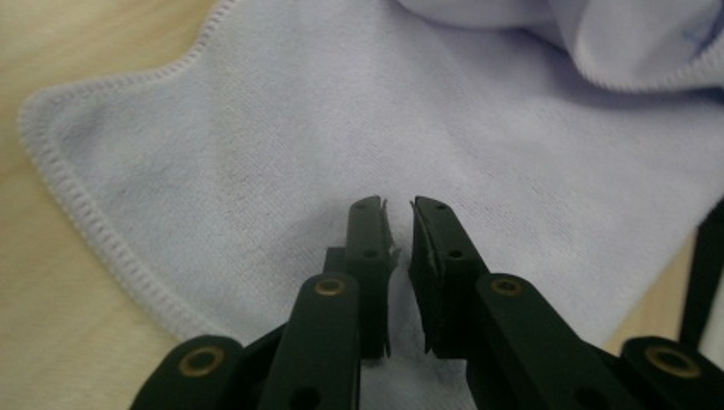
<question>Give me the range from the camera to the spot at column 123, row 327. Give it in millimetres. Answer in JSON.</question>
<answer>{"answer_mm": 95}</answer>
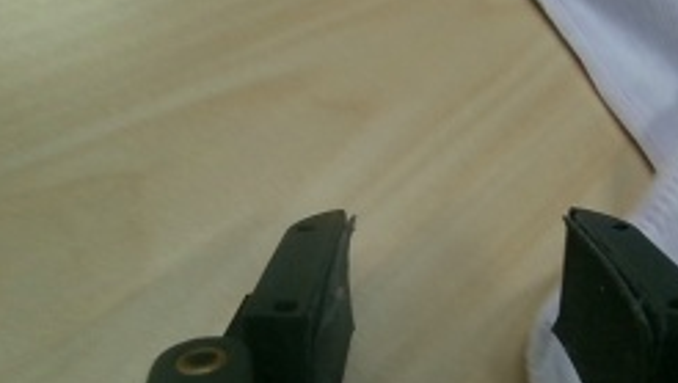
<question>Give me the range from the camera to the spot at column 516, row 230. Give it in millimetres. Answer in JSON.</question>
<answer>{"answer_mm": 144}</answer>
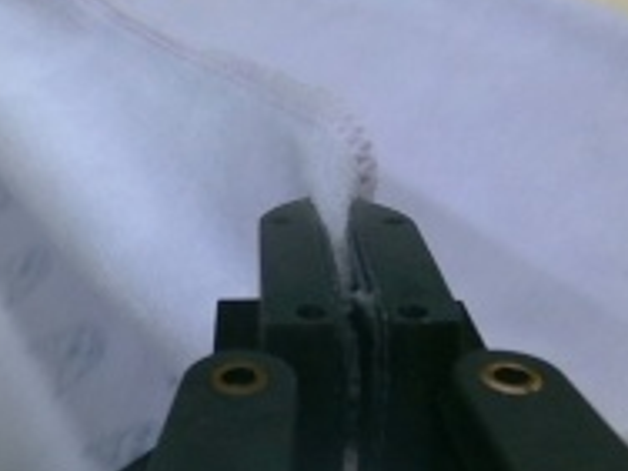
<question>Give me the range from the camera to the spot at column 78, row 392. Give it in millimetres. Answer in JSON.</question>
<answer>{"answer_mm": 253}</answer>
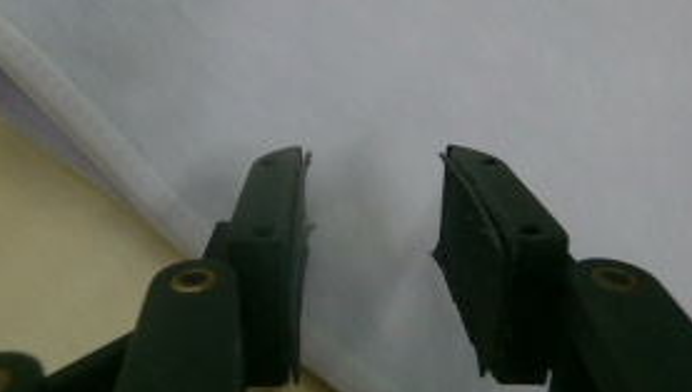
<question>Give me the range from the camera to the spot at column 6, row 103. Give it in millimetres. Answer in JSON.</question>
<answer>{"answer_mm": 117}</answer>
